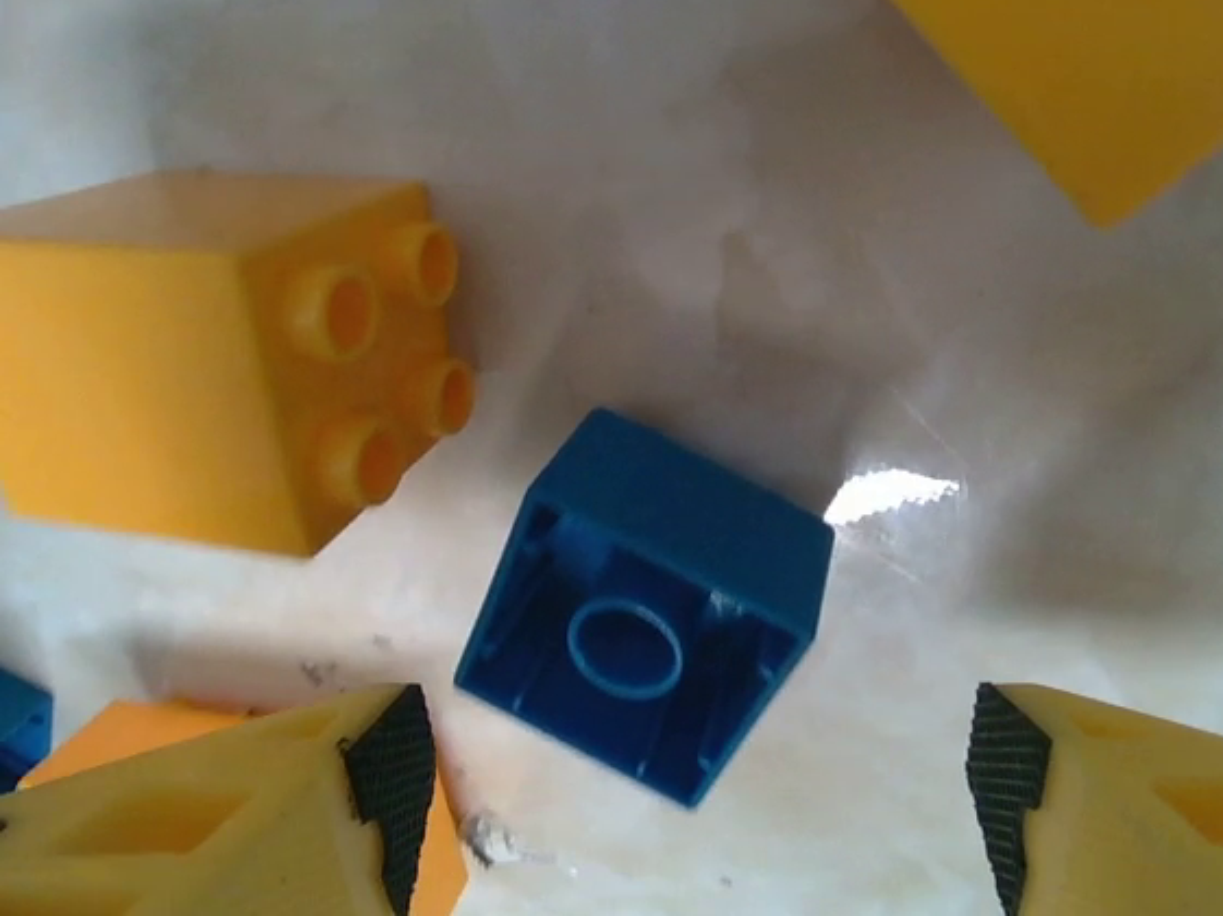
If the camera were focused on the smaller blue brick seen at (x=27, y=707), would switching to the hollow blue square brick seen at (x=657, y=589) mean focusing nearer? yes
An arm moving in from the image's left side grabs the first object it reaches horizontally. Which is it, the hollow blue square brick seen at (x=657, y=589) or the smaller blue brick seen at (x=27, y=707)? the smaller blue brick
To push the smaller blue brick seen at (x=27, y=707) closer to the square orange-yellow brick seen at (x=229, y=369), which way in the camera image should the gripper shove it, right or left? right
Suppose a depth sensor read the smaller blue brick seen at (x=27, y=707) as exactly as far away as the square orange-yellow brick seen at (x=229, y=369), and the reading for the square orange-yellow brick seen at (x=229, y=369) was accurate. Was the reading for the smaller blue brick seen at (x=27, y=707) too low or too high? too low
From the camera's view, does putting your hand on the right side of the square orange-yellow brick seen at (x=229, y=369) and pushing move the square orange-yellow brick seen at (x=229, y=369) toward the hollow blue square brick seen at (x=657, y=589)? no
